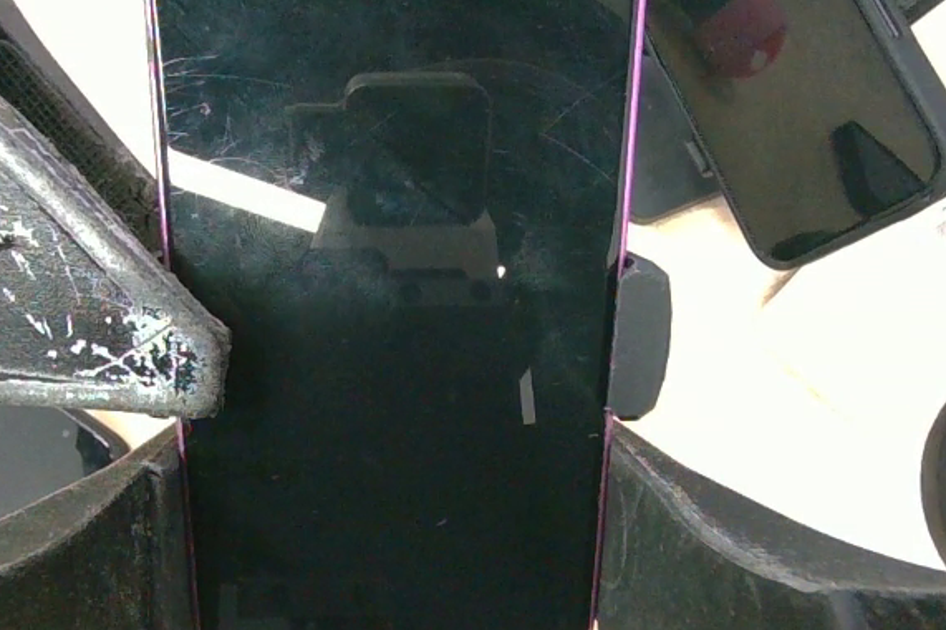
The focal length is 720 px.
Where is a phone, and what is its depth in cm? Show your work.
Position in the image: (824, 113)
Edge pixels: (693, 121), (903, 18)
Span in the image = √((903 - 693)² + (121 - 18)²) = 234 px
Real span ≈ 7.1 cm
Distance = focal length · real span / span in the image = 720 · 7.1 / 234 = 21.8 cm
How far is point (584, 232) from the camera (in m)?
0.109
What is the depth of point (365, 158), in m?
0.105
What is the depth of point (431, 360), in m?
0.113
